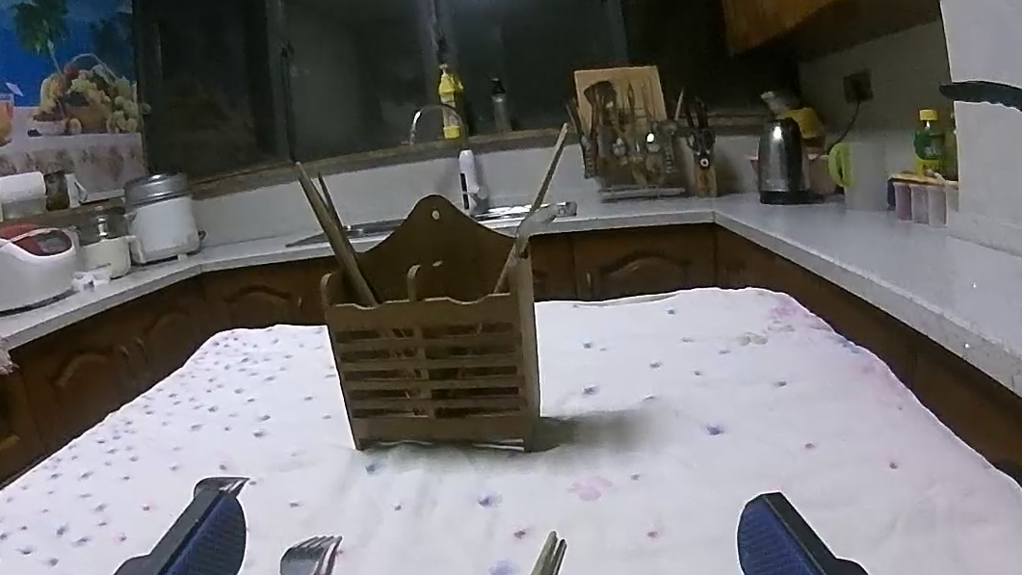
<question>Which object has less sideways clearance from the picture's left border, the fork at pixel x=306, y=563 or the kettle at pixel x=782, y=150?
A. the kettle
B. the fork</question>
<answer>B.</answer>
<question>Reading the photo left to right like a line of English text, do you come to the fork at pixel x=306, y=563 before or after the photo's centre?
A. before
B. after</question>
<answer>A.</answer>
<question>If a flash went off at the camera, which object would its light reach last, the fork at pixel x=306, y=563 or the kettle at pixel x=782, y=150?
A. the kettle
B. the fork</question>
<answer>A.</answer>
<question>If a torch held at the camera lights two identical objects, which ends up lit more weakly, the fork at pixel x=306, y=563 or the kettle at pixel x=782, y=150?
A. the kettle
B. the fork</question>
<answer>A.</answer>
